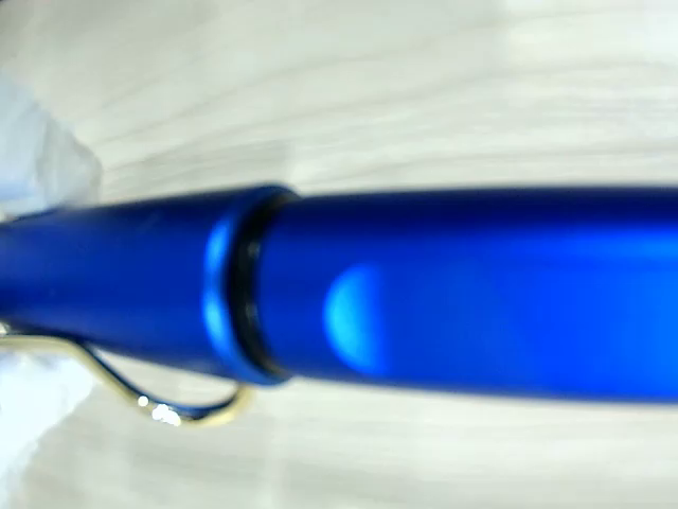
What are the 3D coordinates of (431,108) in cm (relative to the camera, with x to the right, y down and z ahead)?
(0.6, -1.6, 6.3)

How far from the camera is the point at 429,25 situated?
0.06 meters

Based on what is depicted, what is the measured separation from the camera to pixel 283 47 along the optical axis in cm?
7.2

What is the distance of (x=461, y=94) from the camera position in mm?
61

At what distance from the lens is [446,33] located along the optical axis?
6.1 centimetres

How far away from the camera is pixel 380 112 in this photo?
66 mm

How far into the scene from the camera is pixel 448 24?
0.06 metres

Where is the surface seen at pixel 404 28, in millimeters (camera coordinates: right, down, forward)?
(4, -26, 63)

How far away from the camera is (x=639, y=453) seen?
0.171 ft

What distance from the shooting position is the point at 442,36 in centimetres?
6.1

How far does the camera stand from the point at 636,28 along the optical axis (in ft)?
0.17

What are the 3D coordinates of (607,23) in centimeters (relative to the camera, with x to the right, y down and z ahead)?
(2.3, -2.3, 5.2)

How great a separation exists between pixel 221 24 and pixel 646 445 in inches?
2.81
